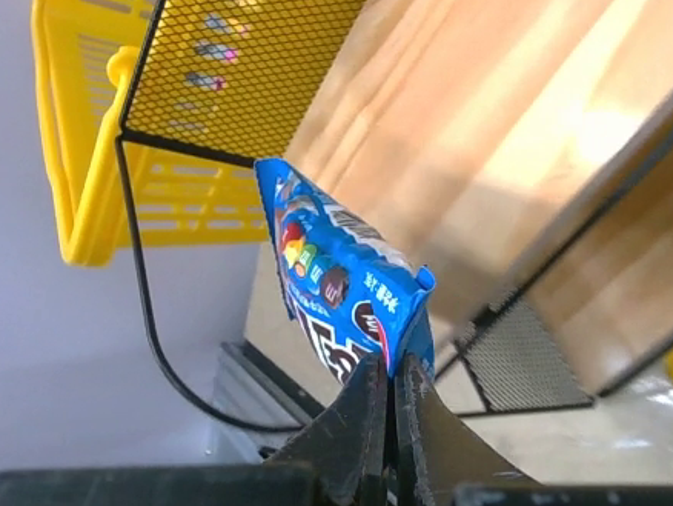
How far back from the lens is the surface at <624, 177>? -> 0.172 m
Say the depth of the surface at <329, 223>. -> 0.173 m
Along the camera's depth axis, how much farther is the surface at <114, 414> than the surface at <613, 397>? -> 0.385 m
Estimate the camera's range to the surface at <414, 196>. -> 0.237 m
If I'm looking through this camera, how far away is the surface at <59, 154>? -> 0.459 m
